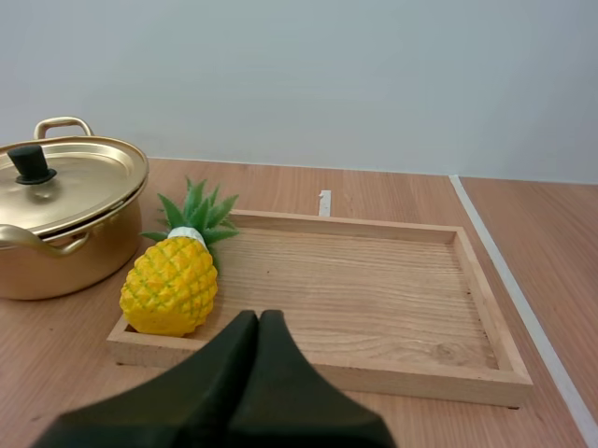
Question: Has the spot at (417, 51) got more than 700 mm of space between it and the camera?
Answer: no

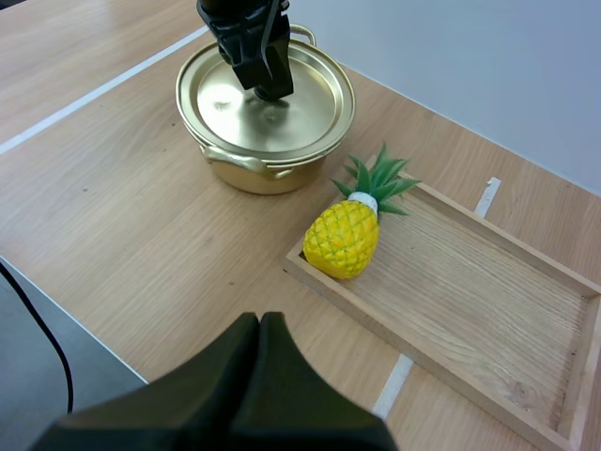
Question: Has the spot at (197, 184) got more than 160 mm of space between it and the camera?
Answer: yes

